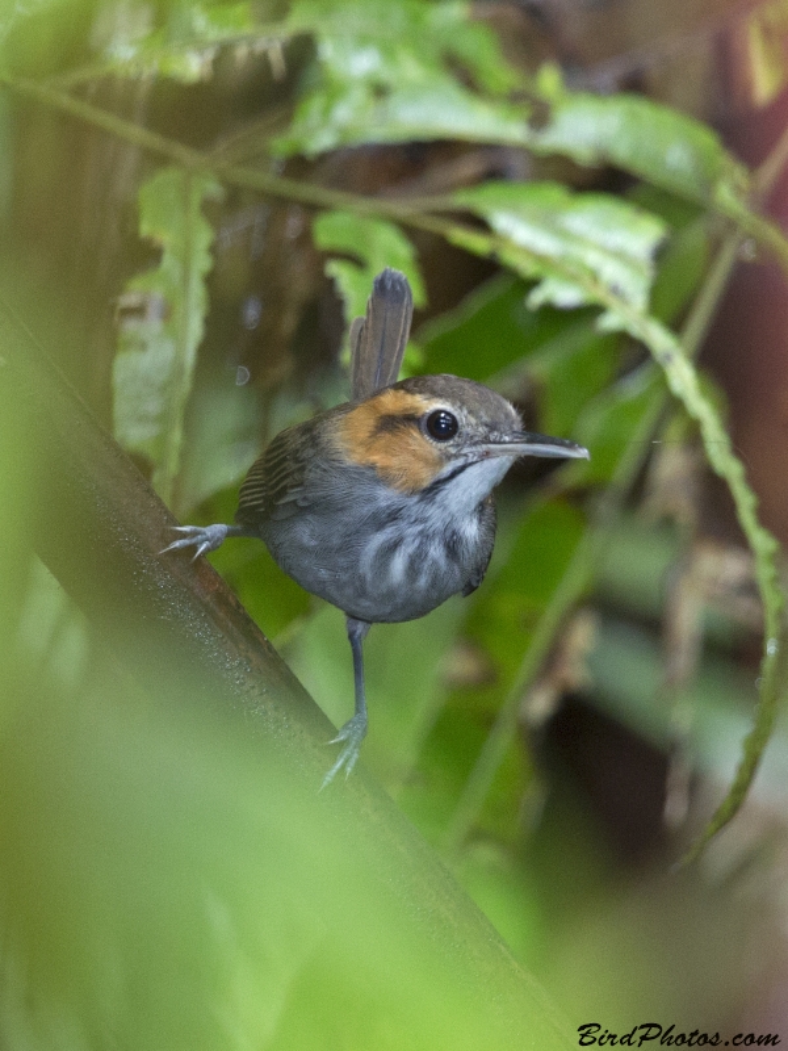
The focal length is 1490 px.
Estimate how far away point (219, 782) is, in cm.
19.4
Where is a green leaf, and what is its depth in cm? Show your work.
Pixel: (163, 321)
Edges: (163, 497), (181, 171)
Apparent span = sqrt((181 - 163)^2 + (497 - 171)^2) = 326 px
True span: about 5.4 cm
Depth = focal length * true span / apparent span = 1490 * 5.4 / 326 = 24.7 cm
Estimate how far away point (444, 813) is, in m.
0.326
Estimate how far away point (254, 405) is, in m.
0.275
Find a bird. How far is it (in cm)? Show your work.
Pixel: (385, 489)
Edges: (322, 784), (409, 284)
Apparent span = sqrt((409 - 322)^2 + (784 - 284)^2) = 508 px
True span: about 8.7 cm
Depth = focal length * true span / apparent span = 1490 * 8.7 / 508 = 25.5 cm
